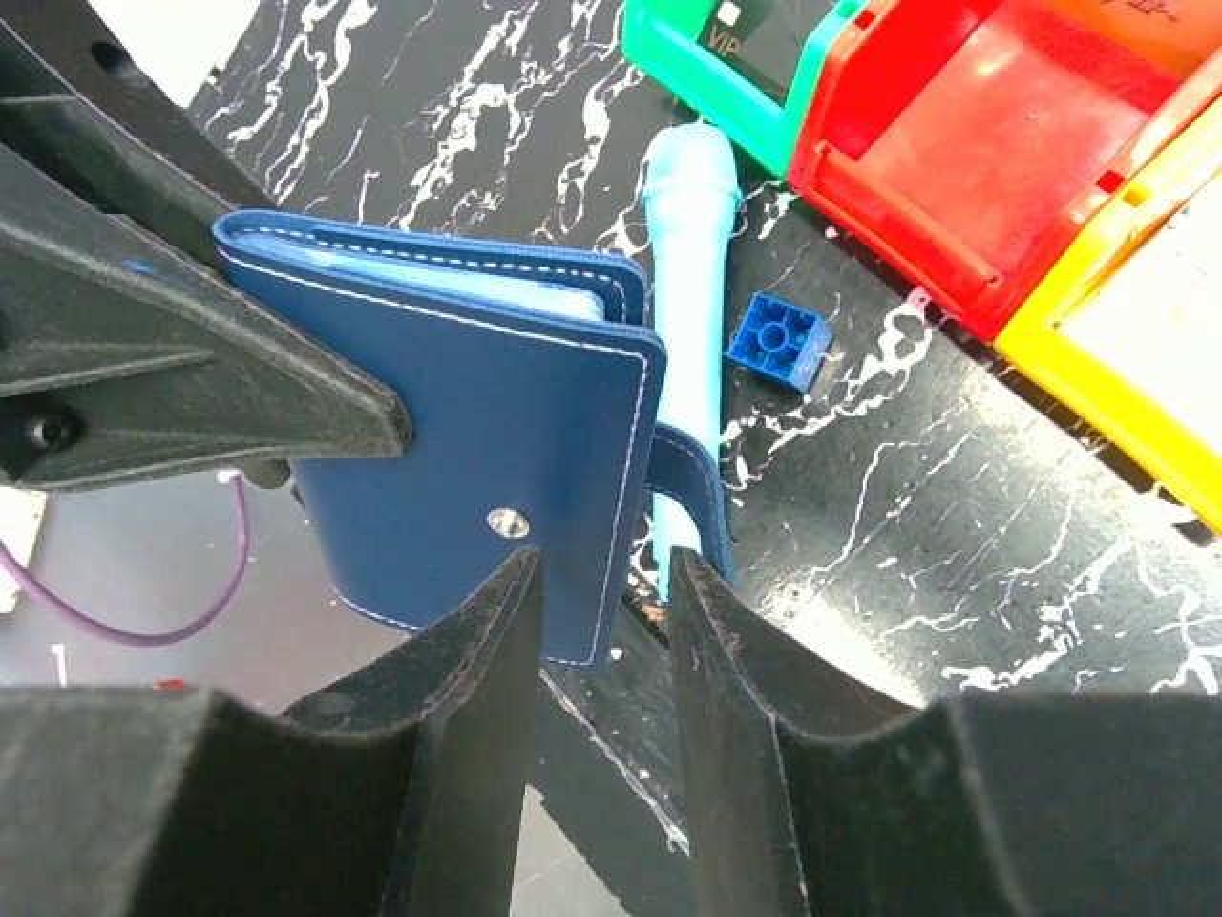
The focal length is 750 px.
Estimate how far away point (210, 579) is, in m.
0.549
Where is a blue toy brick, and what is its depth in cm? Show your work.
Location: (783, 339)
Endpoints: (742, 322), (821, 359)
Span in the image = √((821 − 742)² + (359 − 322)²) = 87 px
Physical span ≈ 4.2 cm
Distance = focal length × physical span / span in the image = 750 × 4.2 / 87 = 36.2 cm
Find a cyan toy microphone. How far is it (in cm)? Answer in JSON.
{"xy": [690, 195], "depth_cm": 35.7}
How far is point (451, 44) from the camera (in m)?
0.482
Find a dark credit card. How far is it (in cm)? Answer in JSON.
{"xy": [757, 37], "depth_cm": 38.2}
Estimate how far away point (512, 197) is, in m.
0.454
